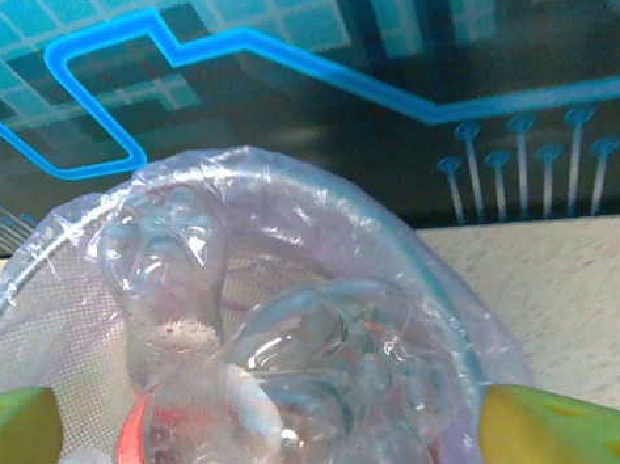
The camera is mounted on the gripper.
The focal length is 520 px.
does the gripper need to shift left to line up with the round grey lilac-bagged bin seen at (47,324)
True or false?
true

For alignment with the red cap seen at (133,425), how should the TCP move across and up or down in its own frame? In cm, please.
5.7 cm left, then 10.3 cm down

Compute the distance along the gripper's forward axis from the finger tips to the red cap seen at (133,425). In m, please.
0.089 m

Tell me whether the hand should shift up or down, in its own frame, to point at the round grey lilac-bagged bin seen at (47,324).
down

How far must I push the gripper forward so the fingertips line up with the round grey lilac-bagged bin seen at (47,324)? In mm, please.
160 mm

